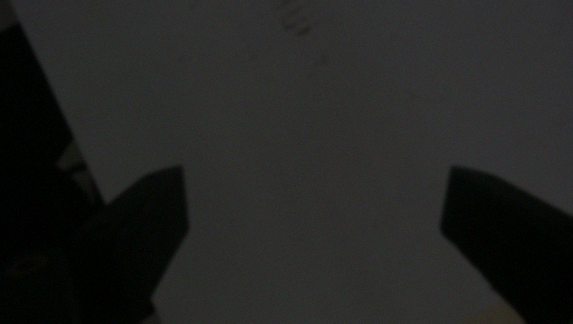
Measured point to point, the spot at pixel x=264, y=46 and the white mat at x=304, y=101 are 6.6cm apart.
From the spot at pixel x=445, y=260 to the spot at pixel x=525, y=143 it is 13.8cm.
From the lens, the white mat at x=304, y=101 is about 27.9cm away.
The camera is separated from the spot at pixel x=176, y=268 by 27.3cm.
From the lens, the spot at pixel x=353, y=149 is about 27.9cm away.
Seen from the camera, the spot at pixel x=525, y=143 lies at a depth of 28.4cm.
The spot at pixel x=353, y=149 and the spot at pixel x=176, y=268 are 20.0cm apart.
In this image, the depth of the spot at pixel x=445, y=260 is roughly 27.9cm.
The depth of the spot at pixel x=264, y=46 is 28.0cm.
